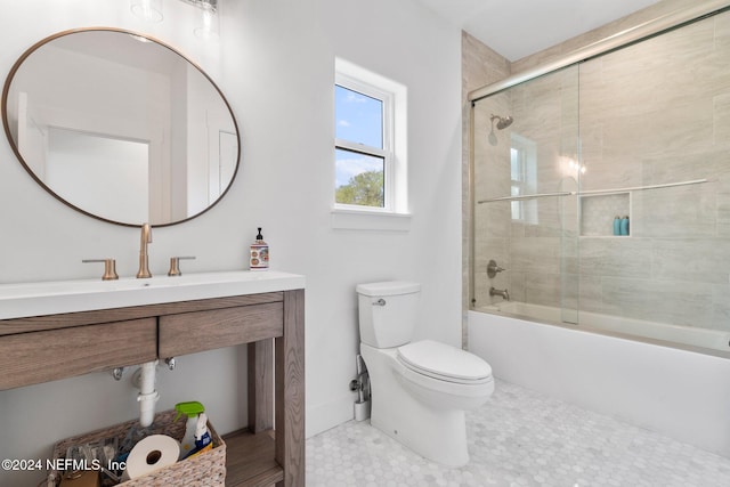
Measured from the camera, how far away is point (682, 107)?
2.14m

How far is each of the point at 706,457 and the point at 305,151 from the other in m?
2.35

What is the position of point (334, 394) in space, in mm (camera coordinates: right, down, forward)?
(-163, 811, 1812)

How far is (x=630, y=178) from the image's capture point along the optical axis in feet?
7.90

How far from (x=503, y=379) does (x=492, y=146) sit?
174 centimetres

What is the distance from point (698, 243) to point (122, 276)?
3015 millimetres

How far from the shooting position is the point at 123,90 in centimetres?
125

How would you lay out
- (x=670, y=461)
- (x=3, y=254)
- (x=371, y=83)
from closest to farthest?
(x=3, y=254)
(x=670, y=461)
(x=371, y=83)

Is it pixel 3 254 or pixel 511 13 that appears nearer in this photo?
pixel 3 254

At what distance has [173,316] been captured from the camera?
966mm

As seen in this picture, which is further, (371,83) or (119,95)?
(371,83)

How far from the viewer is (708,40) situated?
1.81 meters

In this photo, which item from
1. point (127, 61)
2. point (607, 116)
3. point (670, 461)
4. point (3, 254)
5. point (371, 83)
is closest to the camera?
point (3, 254)

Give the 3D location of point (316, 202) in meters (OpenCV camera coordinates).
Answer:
(-0.25, -0.21, 1.73)

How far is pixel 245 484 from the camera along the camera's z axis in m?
1.13

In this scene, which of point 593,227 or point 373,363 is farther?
point 593,227

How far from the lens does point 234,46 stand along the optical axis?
147 centimetres

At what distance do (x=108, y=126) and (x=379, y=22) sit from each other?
1.58m

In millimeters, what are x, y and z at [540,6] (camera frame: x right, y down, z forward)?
(1198, -1624, 2303)

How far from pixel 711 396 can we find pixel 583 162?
1.61m

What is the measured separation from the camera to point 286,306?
118 centimetres

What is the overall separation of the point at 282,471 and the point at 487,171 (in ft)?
7.73

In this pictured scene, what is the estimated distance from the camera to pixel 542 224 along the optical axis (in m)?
2.50
